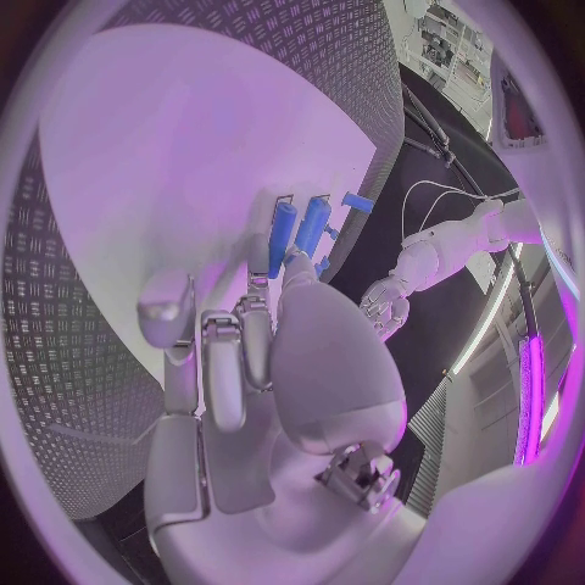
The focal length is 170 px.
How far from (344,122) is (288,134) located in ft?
0.28

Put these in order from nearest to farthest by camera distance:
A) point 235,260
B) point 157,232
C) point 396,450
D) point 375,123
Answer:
point 157,232 → point 235,260 → point 375,123 → point 396,450

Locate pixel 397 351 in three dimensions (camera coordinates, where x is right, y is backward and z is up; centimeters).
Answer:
(75.2, -93.1, -32.2)

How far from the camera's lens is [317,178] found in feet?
0.48

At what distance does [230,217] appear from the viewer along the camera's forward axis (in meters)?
0.10

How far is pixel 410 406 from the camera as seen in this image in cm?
93.1

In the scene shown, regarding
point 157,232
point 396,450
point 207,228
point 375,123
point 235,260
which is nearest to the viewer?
point 157,232

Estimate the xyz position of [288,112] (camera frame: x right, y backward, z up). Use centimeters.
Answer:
(0.1, -7.9, 8.9)

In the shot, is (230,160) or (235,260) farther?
(235,260)

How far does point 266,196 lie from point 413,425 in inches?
68.00

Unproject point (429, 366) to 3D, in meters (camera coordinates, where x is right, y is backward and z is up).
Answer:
(0.982, -0.829, -0.407)

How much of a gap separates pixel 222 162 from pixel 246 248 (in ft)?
0.20

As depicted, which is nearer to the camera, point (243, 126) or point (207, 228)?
point (243, 126)

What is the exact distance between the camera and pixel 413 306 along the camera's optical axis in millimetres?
847

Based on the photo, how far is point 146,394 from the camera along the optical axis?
0.11 metres

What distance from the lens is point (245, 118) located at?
0.210 ft

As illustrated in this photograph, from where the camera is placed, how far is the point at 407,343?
0.89m

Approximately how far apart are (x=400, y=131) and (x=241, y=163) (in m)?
0.51

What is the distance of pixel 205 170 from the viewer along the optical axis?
65 mm

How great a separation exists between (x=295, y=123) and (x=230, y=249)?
84mm

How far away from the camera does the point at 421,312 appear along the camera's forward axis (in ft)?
2.72

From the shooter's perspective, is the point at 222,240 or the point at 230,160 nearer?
the point at 230,160

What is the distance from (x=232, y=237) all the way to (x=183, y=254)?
1.37 inches
